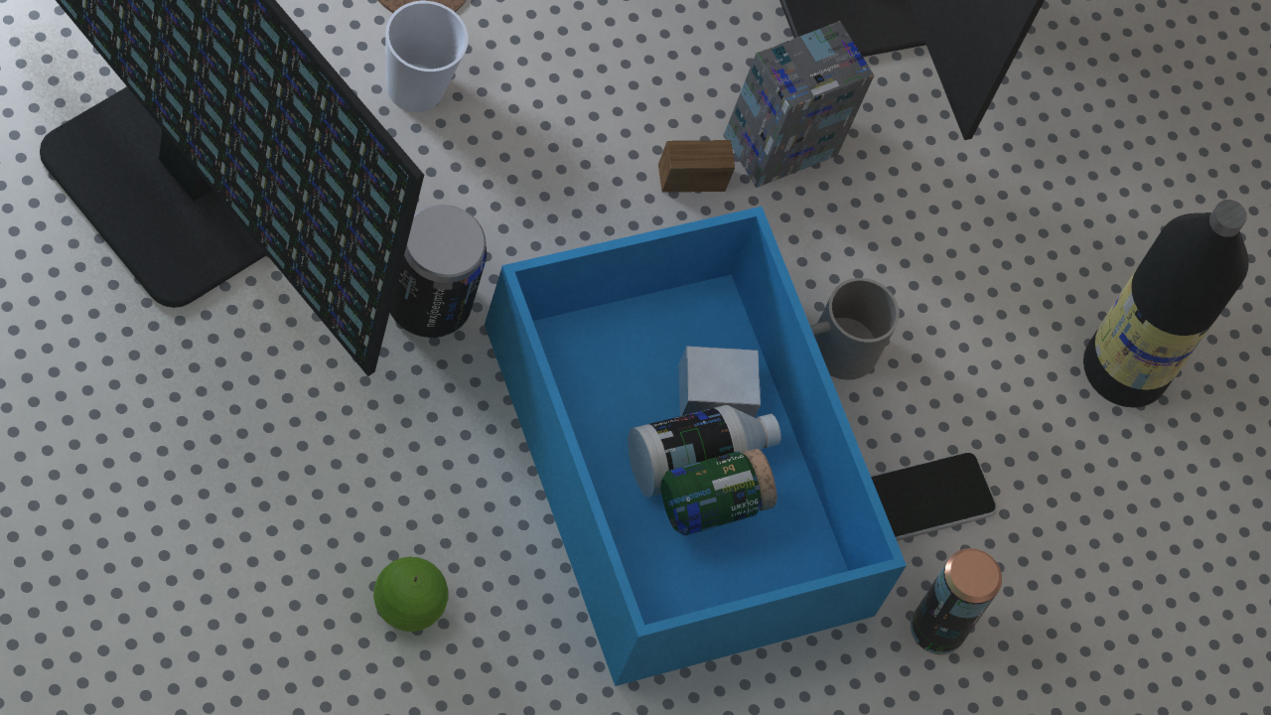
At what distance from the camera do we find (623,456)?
323.2 cm

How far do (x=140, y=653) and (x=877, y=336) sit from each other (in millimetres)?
777

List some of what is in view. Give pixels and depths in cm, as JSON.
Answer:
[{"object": "bottle", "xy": [1168, 306], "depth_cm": 318.4}, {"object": "mug", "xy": [856, 327], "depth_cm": 333.8}]

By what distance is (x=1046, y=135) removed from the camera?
3.482m

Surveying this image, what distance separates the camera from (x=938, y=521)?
325.4cm

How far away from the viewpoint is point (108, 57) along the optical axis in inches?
126.31

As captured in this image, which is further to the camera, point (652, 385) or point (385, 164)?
point (652, 385)

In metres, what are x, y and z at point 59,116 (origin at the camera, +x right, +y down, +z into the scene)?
(-0.550, -0.230, 3.290)

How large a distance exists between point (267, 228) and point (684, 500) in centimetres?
45.1

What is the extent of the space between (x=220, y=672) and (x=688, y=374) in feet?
1.714

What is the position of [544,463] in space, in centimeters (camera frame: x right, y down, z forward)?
(-8.4, 9.8, 318.2)

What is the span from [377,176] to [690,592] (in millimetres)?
554

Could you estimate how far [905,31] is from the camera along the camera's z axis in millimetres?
3496

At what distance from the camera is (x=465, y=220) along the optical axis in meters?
3.176

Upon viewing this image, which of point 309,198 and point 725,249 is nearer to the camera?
point 309,198

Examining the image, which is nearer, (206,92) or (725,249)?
(206,92)

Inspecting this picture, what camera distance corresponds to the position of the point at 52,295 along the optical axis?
10.514 feet

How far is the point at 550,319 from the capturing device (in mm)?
3283
